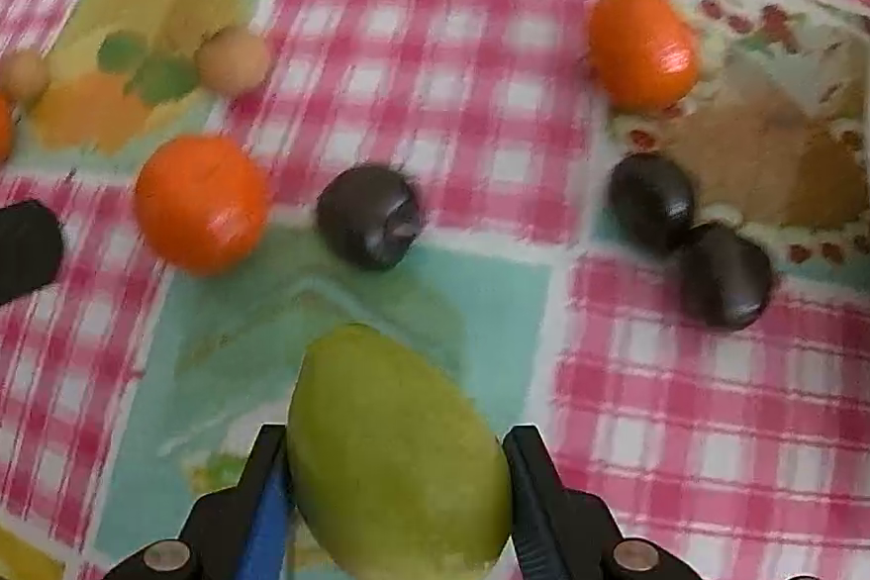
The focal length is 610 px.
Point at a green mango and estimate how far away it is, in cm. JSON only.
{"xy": [400, 463], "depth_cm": 9.7}
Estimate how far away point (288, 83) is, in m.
0.201
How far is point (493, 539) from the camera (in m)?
0.098
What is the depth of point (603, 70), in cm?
15.5
